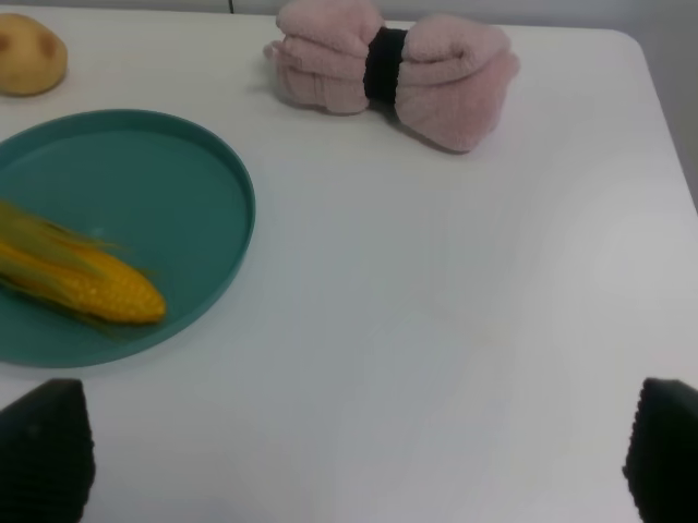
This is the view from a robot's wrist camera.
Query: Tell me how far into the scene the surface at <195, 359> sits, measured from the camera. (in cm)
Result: 42.4
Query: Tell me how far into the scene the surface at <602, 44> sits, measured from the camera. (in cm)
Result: 67.6
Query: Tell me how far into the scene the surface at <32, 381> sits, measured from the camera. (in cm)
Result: 40.8
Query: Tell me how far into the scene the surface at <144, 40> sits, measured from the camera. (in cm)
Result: 64.6
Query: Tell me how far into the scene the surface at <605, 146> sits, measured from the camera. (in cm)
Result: 57.7
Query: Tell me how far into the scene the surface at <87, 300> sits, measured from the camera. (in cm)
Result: 42.0
